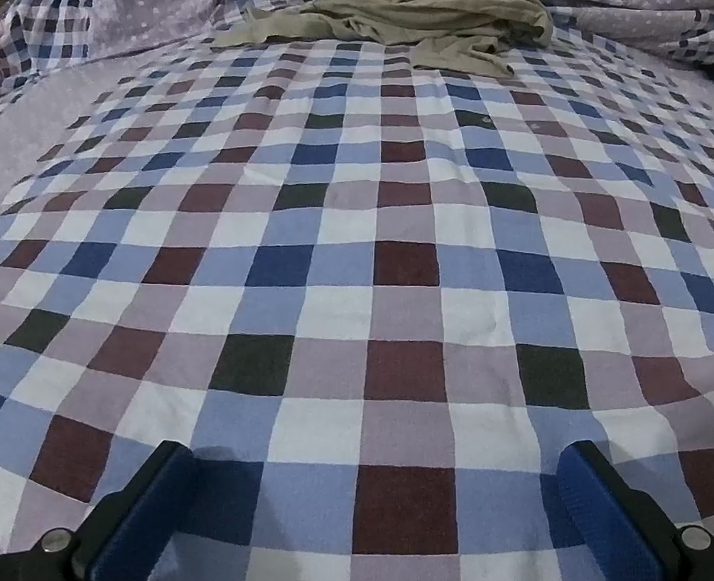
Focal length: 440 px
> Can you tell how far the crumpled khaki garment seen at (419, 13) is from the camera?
395mm
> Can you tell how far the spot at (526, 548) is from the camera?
80mm
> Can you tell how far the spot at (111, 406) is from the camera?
116mm
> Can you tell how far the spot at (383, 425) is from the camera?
112mm
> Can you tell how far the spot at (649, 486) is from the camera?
87mm
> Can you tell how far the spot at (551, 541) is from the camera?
81mm
